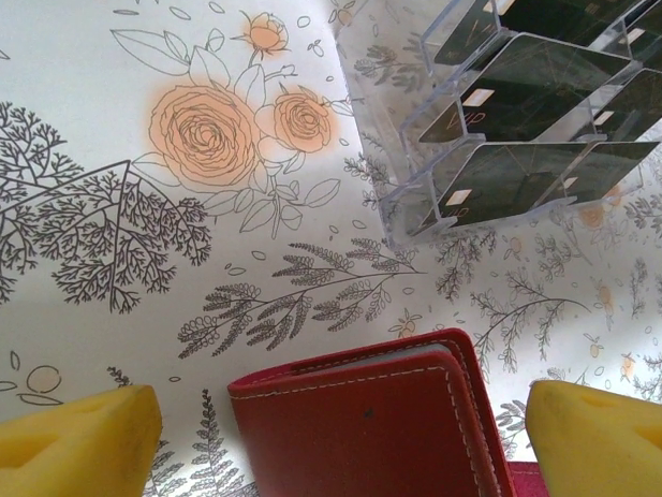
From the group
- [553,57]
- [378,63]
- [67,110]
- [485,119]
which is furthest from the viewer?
[378,63]

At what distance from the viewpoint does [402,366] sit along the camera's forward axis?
92 mm

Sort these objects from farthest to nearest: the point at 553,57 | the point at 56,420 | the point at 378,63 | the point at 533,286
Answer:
the point at 533,286
the point at 378,63
the point at 553,57
the point at 56,420

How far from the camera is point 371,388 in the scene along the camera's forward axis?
97 millimetres

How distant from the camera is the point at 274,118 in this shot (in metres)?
0.166

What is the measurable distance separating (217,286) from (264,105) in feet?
0.242

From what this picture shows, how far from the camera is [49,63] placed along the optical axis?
5.03 inches

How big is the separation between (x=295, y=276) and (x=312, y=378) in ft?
0.183

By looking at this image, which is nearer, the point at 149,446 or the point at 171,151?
the point at 149,446

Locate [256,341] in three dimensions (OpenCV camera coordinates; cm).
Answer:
(-2.5, 3.2, 14.4)

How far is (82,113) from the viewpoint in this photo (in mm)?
130

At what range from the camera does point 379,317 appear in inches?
6.82

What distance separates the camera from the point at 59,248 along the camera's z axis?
0.119 m

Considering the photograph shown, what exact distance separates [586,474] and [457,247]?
0.462 ft

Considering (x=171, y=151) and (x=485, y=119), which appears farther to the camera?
(x=485, y=119)

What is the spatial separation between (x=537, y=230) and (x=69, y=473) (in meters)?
0.249

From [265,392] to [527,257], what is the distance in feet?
0.590

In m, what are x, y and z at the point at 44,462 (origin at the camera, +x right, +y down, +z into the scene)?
(-0.042, 0.031, 0.061)

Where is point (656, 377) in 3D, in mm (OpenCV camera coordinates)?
(227, 90, 286)

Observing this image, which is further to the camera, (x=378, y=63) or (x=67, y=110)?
(x=378, y=63)

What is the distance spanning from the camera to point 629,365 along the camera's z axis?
0.270 m

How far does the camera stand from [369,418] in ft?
0.322

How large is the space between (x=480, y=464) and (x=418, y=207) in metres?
0.108
